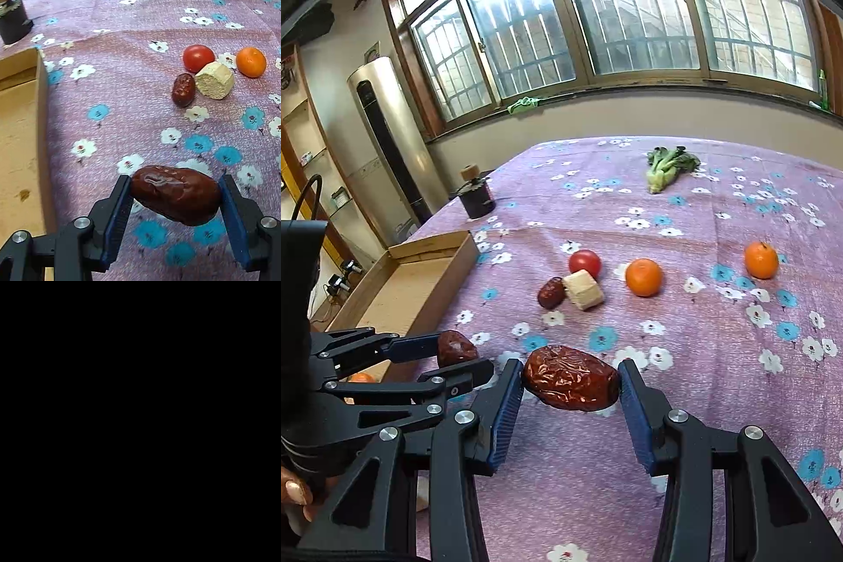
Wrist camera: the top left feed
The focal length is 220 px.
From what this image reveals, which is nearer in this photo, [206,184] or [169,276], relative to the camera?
[206,184]

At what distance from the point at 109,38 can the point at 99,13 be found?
0.075m

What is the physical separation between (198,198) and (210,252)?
5.8 centimetres

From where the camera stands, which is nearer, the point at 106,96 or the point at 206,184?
the point at 206,184

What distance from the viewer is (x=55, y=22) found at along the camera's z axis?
26.9 centimetres

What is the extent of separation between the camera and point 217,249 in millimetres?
122

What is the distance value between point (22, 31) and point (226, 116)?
11.33 inches

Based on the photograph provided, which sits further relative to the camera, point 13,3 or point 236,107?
point 13,3

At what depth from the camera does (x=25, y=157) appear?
0.543 feet

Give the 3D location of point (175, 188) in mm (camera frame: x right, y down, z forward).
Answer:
(15, 21, 94)

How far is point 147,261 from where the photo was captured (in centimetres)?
12.4

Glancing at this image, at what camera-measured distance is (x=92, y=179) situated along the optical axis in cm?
15.4

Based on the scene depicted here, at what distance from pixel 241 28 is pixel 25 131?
26.6 cm

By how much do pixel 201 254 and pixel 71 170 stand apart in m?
0.107

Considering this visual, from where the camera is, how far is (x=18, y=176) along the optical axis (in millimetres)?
158

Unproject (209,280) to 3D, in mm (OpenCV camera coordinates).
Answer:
(39, 89, 113)

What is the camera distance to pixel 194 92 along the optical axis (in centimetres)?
17.1

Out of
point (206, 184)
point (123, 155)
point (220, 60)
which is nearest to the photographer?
point (206, 184)

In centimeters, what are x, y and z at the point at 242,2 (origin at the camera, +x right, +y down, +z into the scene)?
(15.0, -21.2, 26.4)

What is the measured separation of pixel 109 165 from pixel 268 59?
189 millimetres

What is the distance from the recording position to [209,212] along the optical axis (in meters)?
0.096

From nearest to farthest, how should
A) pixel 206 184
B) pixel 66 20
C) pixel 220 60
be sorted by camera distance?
pixel 206 184
pixel 220 60
pixel 66 20

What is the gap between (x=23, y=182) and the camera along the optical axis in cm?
15.5
